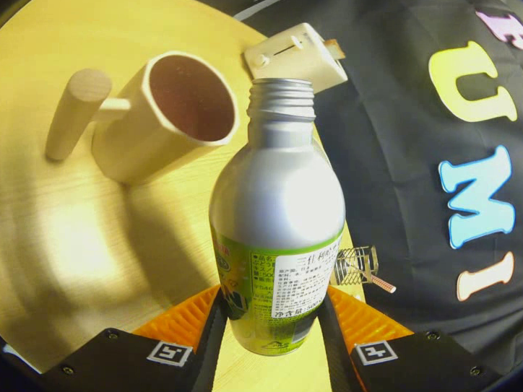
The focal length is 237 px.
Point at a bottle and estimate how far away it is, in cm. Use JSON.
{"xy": [276, 216], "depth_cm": 8.1}
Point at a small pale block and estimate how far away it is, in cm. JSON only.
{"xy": [296, 56], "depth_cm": 37.2}
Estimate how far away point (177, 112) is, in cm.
22.0
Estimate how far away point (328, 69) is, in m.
0.404
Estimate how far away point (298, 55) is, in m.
0.369
